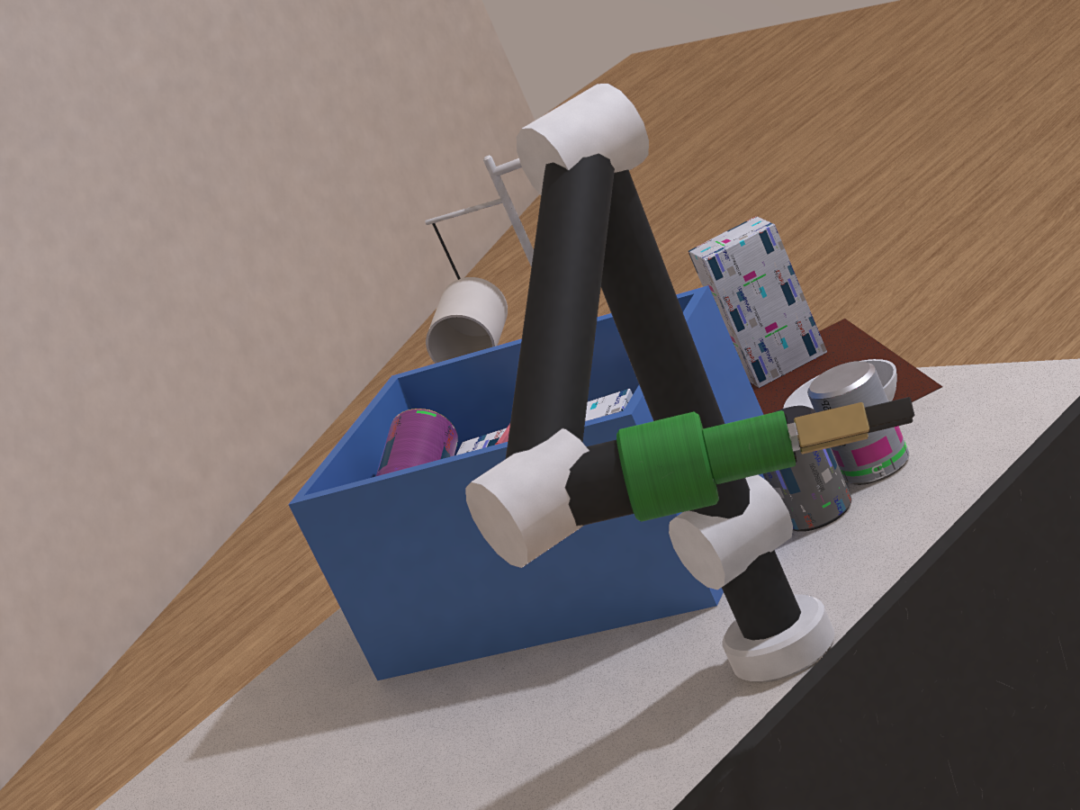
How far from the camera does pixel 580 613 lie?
7.990 ft

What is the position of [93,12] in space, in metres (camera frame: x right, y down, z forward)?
(-1.098, -0.966, 5.937)

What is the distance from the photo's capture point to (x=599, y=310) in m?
6.366

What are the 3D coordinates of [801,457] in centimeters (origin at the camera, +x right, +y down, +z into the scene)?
(26.2, 5.3, 241.6)

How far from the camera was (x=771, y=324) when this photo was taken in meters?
2.846

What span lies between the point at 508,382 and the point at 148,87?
360.0cm

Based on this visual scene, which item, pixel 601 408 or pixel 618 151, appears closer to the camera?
pixel 618 151

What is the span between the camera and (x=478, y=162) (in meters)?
7.409

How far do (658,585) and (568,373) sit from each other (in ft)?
1.807

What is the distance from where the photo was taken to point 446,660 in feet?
8.252

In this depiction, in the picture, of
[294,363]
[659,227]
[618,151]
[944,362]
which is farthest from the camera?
[659,227]

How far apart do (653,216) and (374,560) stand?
14.913 ft

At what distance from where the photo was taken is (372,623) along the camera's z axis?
2.523 m

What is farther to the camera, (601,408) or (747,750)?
(601,408)

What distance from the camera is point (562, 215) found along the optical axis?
196.4 centimetres

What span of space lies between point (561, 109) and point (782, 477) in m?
0.566

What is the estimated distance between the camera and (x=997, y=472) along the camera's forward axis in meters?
2.391
